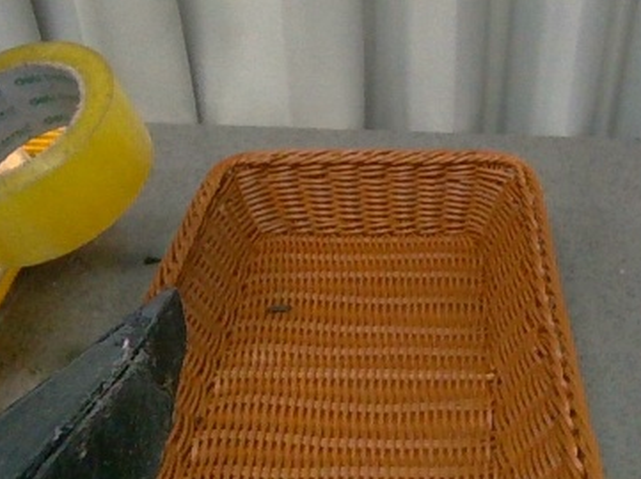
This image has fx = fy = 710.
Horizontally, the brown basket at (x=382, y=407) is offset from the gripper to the left.
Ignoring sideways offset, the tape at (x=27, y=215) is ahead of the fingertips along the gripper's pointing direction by 0.192 metres.
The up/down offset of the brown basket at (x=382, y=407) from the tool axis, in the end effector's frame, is 0.265 metres down.
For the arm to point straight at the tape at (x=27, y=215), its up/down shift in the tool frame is 0.122 metres down.
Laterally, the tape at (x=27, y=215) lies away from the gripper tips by 0.185 metres to the left.
